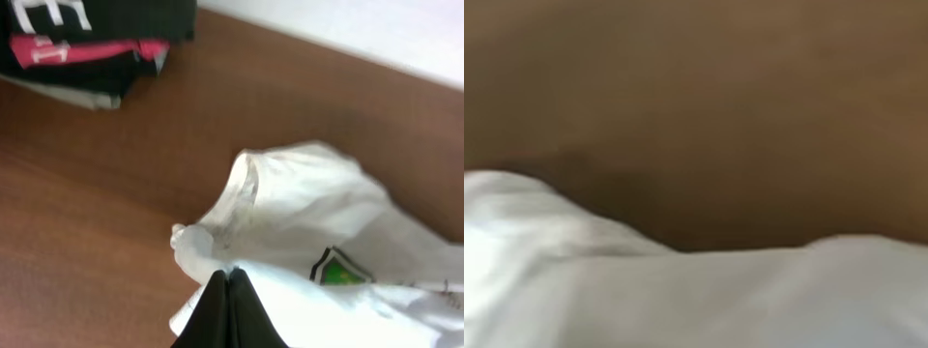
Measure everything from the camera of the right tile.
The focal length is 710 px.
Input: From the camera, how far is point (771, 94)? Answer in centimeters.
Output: 40.6 centimeters from the camera.
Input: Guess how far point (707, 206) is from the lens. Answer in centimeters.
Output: It's about 40.5 centimeters away.
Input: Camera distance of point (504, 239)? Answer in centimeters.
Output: Roughly 42.6 centimeters.
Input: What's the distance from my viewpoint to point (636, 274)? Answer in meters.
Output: Close to 0.388 meters.
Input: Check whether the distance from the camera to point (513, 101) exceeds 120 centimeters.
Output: no
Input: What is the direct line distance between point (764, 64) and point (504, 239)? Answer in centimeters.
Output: Looks like 18.3 centimeters.
